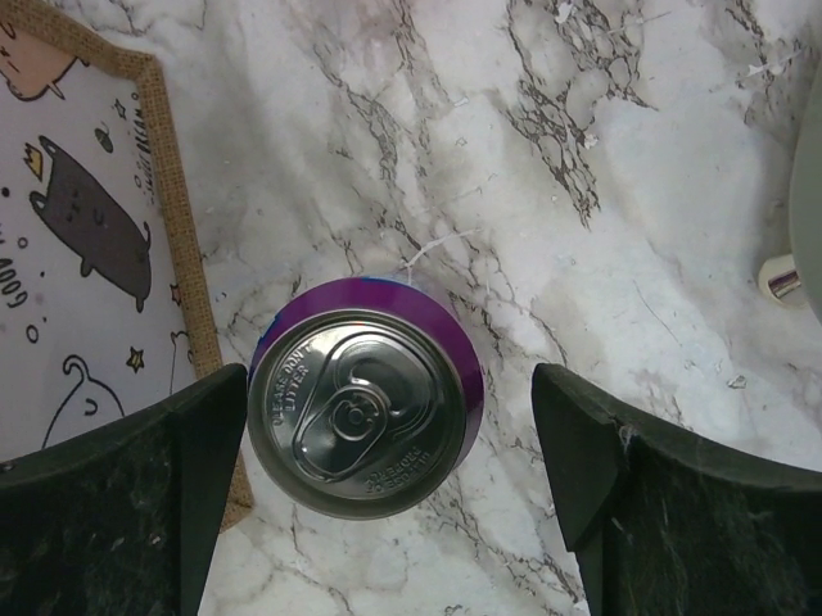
The true width of the purple can at pixel x=366, y=390 is 60 millimeters.
